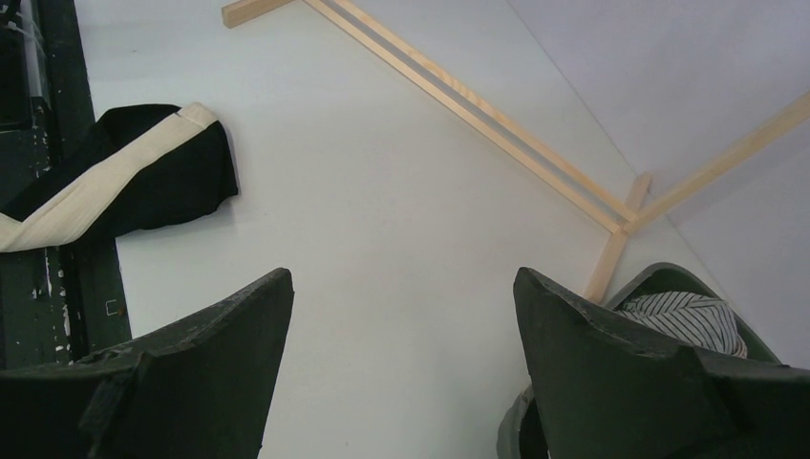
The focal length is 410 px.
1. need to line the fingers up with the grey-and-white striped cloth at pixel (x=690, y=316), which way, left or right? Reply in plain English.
To center on the grey-and-white striped cloth at pixel (x=690, y=316), the arm must translate right.
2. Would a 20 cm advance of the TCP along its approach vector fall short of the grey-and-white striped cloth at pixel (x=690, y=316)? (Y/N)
N
